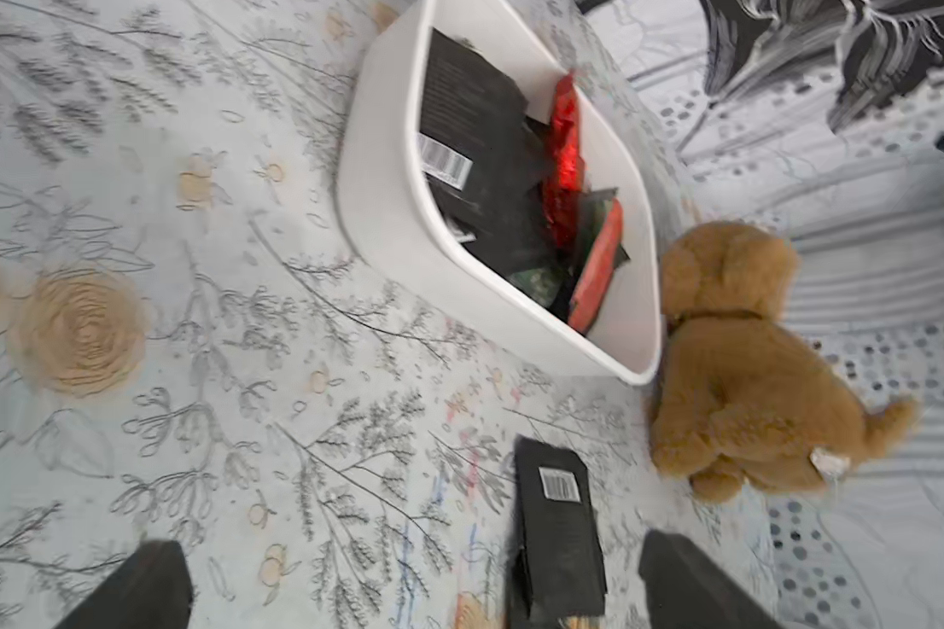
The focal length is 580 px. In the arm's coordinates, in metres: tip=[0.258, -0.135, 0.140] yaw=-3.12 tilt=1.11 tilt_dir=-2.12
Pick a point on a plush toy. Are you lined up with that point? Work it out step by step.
Plush toy: pixel (760, 418)
Where the gripper would land if lowered straight down: (90, 530)
Gap right in the picture ≈ 0.434 m
Gap up in the picture ≈ 0.055 m
Picture right, in the arm's axes = (cos(yaw), sin(yaw)) = (cos(-3.12), sin(-3.12)) = (-1.000, -0.022)
Picture up, in the arm's axes = (-sin(yaw), cos(yaw)) = (0.022, -1.000)
Move = gap right × picture right + gap up × picture up = 0.434 × (-1.000, -0.022) + 0.055 × (0.022, -1.000) = (-0.433, -0.065) m
Target = tip + move = (0.258, -0.135) + (-0.433, -0.065) = (-0.175, -0.200) m
Distance to move = √((-0.433)² + (-0.065)²) = 0.438 m
Lined up (within 0.02 m)? 0.438 ≥ 0.02, so no
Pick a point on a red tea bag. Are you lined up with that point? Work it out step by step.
Red tea bag: pixel (561, 187)
Where the gripper would land if lowered straight down: (90, 530)
Gap right in the picture ≈ 0.205 m
Gap up in the picture ≈ 0.163 m
Picture right, in the arm's axes = (cos(yaw), sin(yaw)) = (cos(-3.12), sin(-3.12)) = (-1.000, -0.022)
Picture up, in the arm's axes = (-sin(yaw), cos(yaw)) = (0.022, -1.000)
Move = gap right × picture right + gap up × picture up = 0.205 × (-1.000, -0.022) + 0.163 × (0.022, -1.000) = (-0.201, -0.168) m
Target = tip + move = (0.258, -0.135) + (-0.201, -0.168) = (0.057, -0.303) m
Distance to move = √((-0.201)² + (-0.168)²) = 0.262 m
Lined up (within 0.02 m)? 0.262 ≥ 0.02, so no
